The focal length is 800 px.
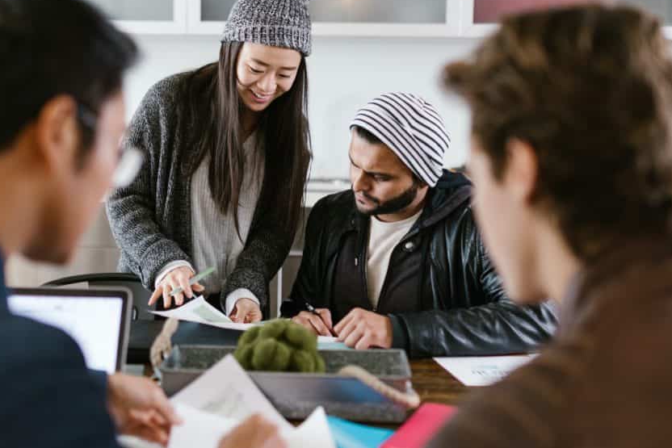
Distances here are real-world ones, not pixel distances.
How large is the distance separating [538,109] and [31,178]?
1.61 ft

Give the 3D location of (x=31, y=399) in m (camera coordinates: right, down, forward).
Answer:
(-0.25, 0.14, 0.66)

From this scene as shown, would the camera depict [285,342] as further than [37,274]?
No

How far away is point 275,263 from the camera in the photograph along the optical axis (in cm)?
217

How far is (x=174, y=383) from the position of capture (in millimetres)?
1301

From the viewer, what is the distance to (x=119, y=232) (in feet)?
6.89

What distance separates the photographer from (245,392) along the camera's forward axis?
126 centimetres

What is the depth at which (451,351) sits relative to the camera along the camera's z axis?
63.3 inches

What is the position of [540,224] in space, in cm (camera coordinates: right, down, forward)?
(21, 0, 82)

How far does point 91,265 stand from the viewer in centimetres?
319

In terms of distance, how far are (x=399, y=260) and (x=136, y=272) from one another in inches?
28.7

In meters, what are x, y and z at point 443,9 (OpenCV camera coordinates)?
(0.44, -0.88, 3.29)

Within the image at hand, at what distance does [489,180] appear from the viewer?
2.79 ft

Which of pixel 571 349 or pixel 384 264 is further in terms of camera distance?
pixel 384 264

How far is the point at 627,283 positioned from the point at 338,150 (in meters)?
3.02

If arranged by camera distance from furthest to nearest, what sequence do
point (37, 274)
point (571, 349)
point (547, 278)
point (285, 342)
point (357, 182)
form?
point (37, 274), point (357, 182), point (285, 342), point (547, 278), point (571, 349)

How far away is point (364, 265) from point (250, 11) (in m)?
0.71

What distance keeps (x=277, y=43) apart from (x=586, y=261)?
1.40 m

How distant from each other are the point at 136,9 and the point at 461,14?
1.32 meters

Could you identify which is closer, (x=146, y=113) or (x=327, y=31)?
(x=146, y=113)

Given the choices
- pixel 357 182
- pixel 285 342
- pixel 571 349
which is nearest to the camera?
pixel 571 349

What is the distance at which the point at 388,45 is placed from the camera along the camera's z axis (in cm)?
363

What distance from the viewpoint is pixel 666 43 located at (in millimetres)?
784
